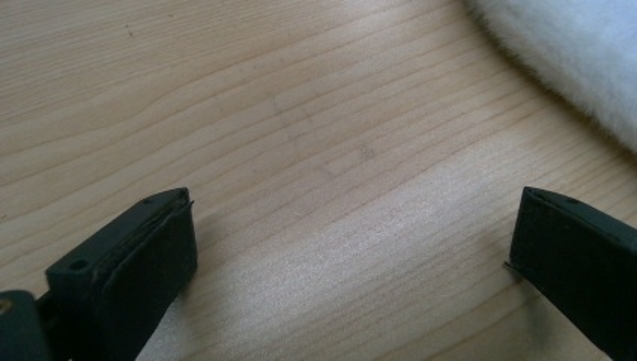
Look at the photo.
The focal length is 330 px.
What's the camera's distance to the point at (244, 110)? Around 4.7 inches.
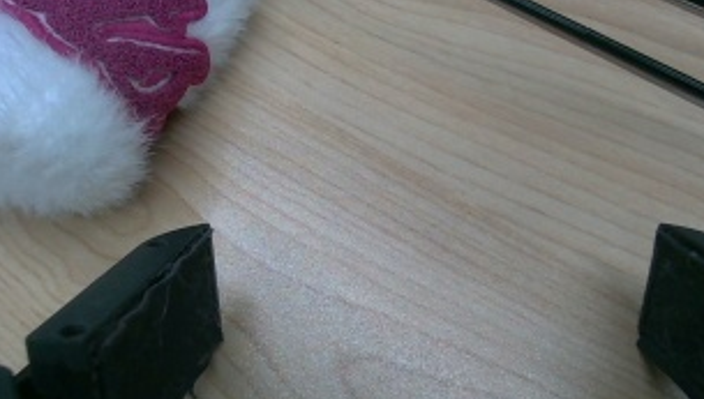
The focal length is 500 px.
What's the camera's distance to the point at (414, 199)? Around 4.5 inches.
